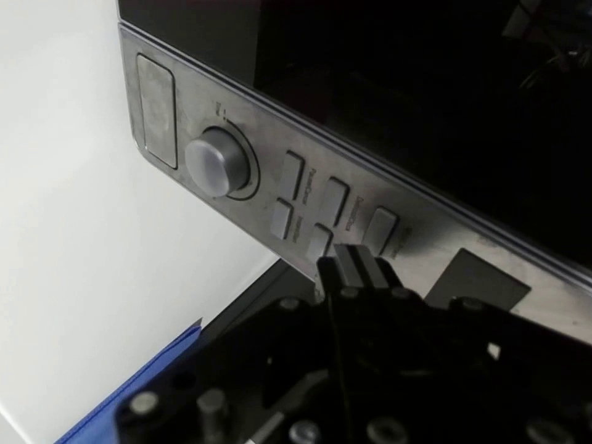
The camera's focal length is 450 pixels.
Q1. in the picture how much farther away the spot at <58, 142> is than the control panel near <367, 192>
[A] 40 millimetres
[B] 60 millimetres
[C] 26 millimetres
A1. [B] 60 millimetres

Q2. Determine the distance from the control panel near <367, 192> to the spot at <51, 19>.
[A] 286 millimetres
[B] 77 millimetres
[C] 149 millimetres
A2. [C] 149 millimetres

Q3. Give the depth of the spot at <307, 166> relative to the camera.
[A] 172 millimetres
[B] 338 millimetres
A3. [A] 172 millimetres

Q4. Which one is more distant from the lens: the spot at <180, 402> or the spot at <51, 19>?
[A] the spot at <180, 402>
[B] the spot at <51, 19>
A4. [B] the spot at <51, 19>

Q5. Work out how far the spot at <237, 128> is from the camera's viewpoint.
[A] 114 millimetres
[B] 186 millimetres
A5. [B] 186 millimetres

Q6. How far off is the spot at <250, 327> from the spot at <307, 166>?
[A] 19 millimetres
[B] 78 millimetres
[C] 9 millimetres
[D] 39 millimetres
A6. [B] 78 millimetres

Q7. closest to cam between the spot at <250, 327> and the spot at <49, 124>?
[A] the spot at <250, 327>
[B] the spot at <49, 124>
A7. [A] the spot at <250, 327>

